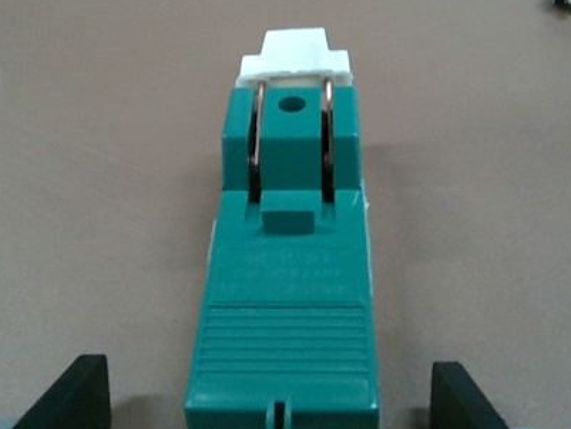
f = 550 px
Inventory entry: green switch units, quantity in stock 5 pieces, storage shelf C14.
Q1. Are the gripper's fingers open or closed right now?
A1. They are open, with a wide gap between them.

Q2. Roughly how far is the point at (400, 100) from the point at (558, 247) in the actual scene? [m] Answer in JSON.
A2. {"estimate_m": 0.100}

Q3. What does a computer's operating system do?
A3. It manages the hardware and lets other programs run on the computer.

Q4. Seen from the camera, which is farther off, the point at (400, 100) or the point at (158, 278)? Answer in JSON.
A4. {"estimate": "point at (400, 100)"}

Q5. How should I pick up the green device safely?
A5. Make sure it isn't connected to power, then hold it by its plastic sides and keep clear of the metal strips.

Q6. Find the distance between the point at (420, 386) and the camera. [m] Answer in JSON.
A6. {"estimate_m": 0.154}

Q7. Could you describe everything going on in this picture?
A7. A green and white electrical switch with two copper-coloured metal strips lies on a plain brownish-grey surface. Two dark gripper fingers reach in from the bottom corners, one on each side of it.

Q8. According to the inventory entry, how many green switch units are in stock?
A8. 5 pieces

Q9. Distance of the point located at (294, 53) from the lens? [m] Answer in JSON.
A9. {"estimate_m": 0.190}

